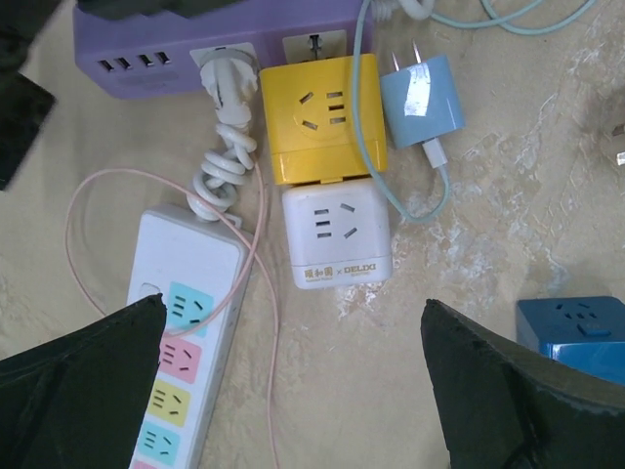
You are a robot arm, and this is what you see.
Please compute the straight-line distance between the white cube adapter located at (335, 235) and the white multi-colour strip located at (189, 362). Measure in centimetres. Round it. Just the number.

16

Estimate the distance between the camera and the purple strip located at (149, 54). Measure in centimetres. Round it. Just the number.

22

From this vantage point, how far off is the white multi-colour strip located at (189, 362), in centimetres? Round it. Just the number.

31

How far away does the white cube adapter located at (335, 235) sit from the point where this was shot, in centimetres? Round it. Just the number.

23

